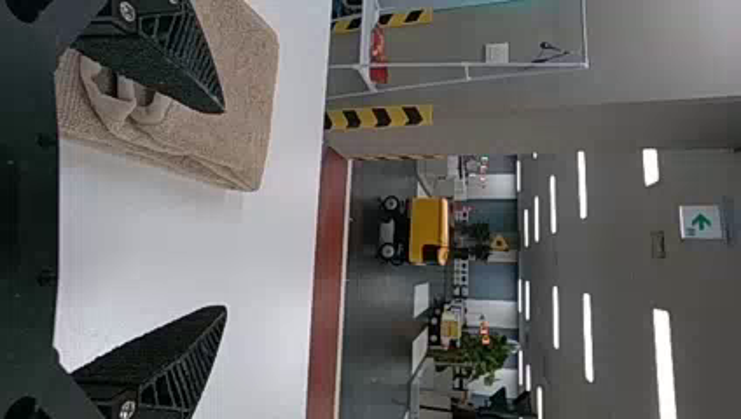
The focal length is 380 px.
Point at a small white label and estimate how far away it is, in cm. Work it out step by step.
Pixel: (701, 224)
Endpoints: (701, 206), (701, 238)
Size in pixels = 238 - 206 = 32 px
True size ~ 21.6 cm
Distance from the camera = focal length * true size / size in pixels = 380 * 21.6 / 32 = 256.5 cm
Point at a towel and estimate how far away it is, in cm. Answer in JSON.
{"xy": [124, 119], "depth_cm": 24.7}
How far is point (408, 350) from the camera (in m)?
5.798
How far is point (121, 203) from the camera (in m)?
0.278
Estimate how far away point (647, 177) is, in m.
3.727
